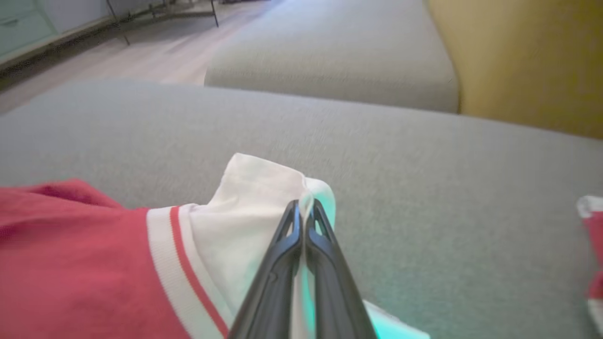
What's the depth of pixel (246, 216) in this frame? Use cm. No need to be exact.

11 cm.

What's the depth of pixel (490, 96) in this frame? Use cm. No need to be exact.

39 cm.

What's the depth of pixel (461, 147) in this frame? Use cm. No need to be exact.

22 cm.

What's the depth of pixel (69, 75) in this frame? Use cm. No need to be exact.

143 cm.

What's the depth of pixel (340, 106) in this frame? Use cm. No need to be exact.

29 cm.

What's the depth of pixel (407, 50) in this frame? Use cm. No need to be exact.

48 cm.

